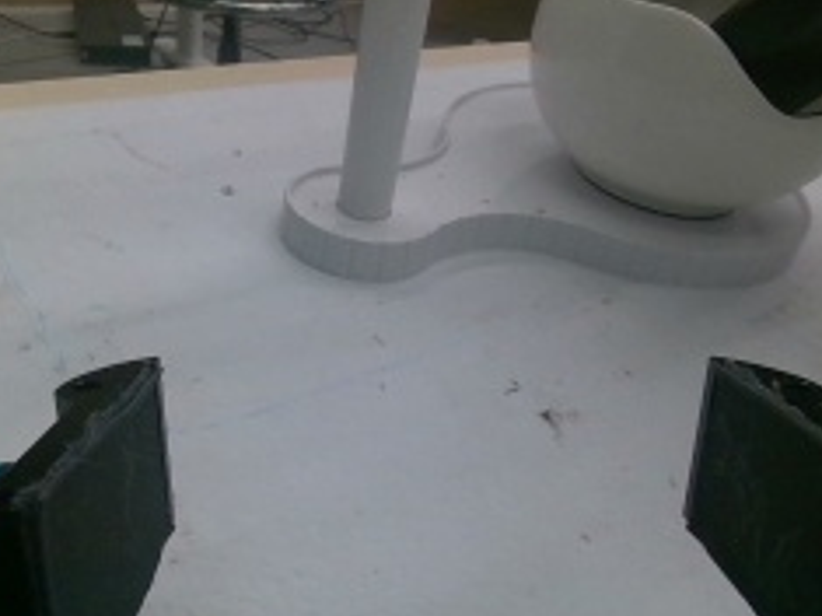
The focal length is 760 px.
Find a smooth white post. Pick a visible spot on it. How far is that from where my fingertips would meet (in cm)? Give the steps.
Where the fingertips would meet: at (429, 449), depth ≈ 11.4 cm
Smooth white post: at (365, 148), depth ≈ 26.0 cm
Ahead = object depth - fingertip depth = 26.0 - 11.4 = 14.6 cm
Right of the fingertips ≈ -0.9 cm
Down from the fingertips ≈ -9.3 cm
Total distance = √(ahead² + right² + down²) = √(14.6² + (-0.9)² + (-9.3)²) = 17.3 cm
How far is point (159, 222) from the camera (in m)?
0.276
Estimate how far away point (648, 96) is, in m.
0.268
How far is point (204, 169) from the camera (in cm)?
31.1
